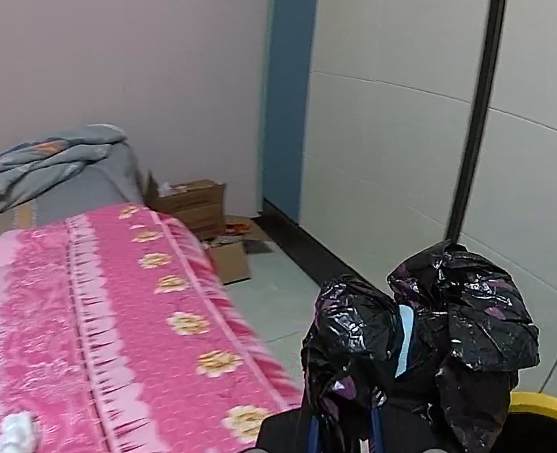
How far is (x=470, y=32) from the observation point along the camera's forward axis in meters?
0.77

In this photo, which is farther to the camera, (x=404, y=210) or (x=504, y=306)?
(x=404, y=210)

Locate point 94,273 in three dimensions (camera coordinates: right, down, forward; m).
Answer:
(-0.290, 0.063, 0.581)

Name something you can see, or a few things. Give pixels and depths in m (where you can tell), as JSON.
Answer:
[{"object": "pink floral bed", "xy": [161, 326], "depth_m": 0.480}, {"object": "white tissue wad", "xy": [16, 448]}, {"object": "crumpled black plastic bag", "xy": [430, 333], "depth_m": 0.116}]

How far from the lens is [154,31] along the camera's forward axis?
1.46 meters

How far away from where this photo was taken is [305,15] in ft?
4.49

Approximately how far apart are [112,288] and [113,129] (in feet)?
3.53

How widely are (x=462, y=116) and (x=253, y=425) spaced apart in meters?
0.81

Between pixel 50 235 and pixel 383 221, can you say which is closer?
pixel 50 235

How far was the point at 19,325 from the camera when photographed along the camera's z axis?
1.526 ft

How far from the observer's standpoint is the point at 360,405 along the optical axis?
10.0 centimetres

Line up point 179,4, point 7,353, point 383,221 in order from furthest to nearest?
1. point 179,4
2. point 383,221
3. point 7,353

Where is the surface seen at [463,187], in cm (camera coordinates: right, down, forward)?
(43.1, -10.2, 88.1)

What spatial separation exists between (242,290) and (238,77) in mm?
911

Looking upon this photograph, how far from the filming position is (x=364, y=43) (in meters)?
1.11

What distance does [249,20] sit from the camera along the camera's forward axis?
1.60 metres

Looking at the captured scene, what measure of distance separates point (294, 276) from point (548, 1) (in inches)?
53.73

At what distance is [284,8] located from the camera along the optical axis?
150.0 centimetres
